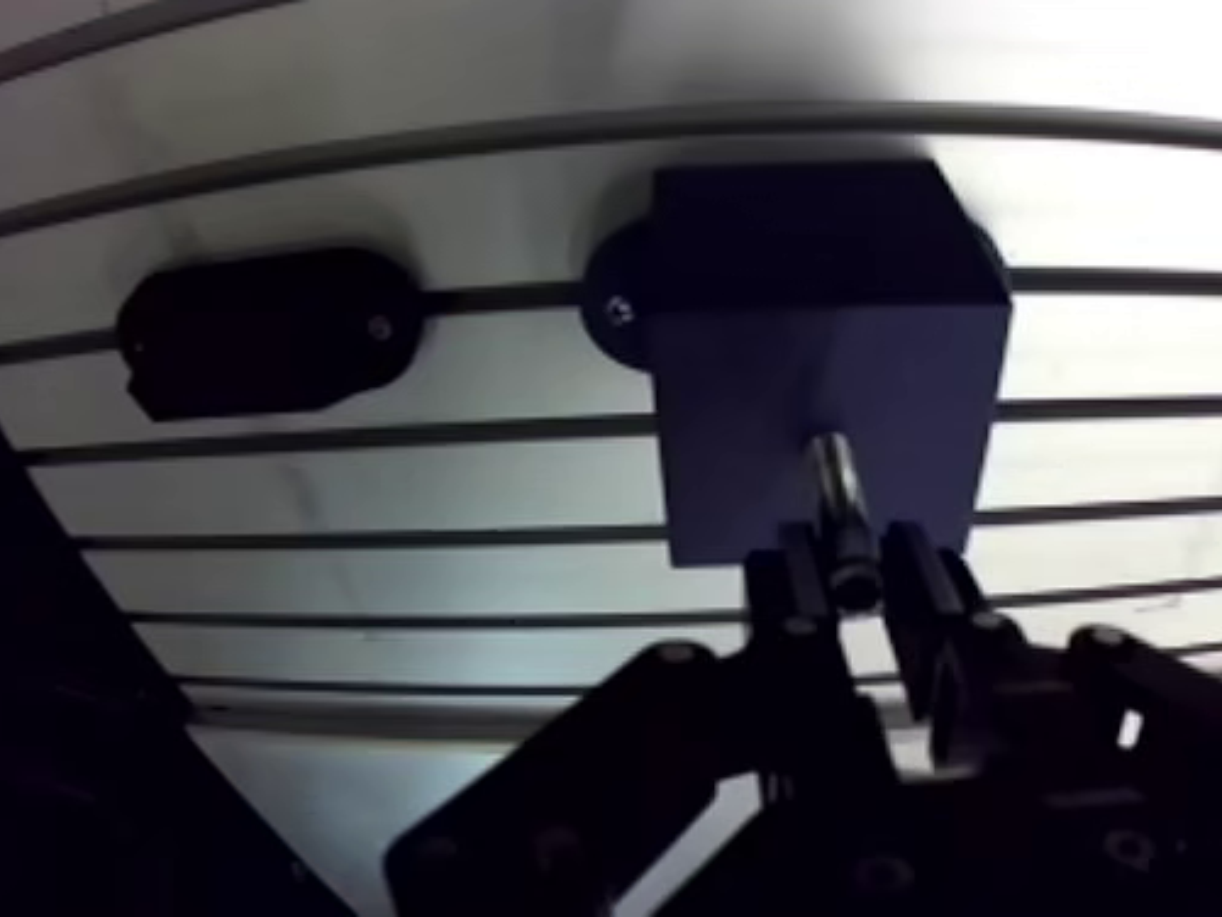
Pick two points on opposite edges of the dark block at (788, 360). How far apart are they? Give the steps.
Real size ~ 7.5 cm
Opposite edges: (647, 369), (1005, 348)
Apparent size = sqrt((1005 - 647)**2 + (369 - 348)**2) = 359 px
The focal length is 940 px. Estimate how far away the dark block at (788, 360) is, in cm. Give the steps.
Depth = focal length * real size / apparent size = 940 * 7.5 / 359 = 19.6 cm
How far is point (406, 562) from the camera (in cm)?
34.1
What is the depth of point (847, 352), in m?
0.188
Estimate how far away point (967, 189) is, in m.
0.235
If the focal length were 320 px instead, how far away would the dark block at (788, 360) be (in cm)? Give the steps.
Depth = focal length * real size / apparent size = 320 * 7.5 / 359 = 6.7 cm
